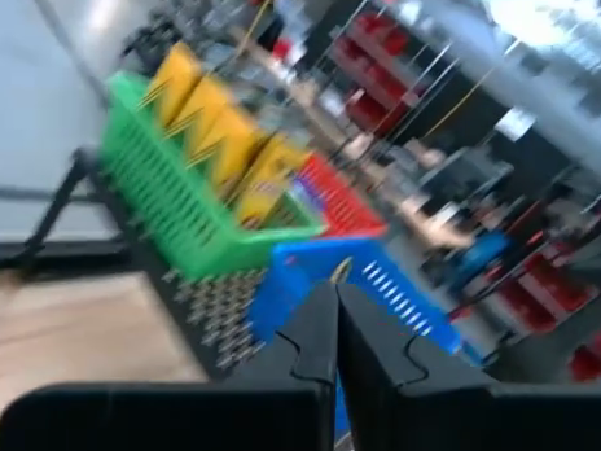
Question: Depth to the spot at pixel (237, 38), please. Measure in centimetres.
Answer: around 253.8cm

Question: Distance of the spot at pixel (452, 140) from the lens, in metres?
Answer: around 4.247m

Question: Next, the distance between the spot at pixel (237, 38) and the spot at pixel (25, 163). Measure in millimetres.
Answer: around 1437mm

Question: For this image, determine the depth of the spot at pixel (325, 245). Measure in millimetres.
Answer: around 301mm

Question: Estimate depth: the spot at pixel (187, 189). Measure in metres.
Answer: around 0.249m

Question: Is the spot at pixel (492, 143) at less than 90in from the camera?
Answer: no

